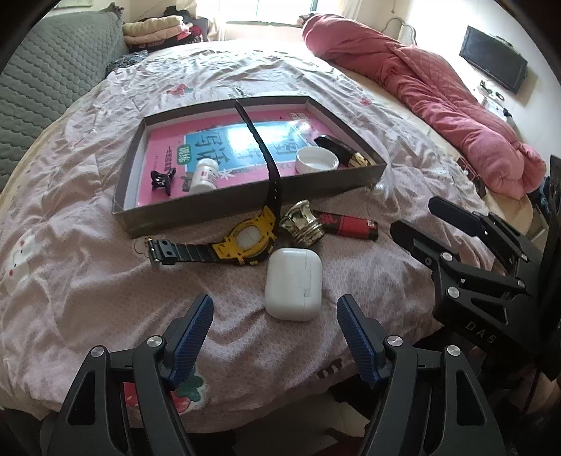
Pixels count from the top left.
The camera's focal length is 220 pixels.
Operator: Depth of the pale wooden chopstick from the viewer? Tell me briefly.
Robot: I can't spot any pale wooden chopstick.
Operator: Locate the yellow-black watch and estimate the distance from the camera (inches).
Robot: (245, 242), 7.5 inches
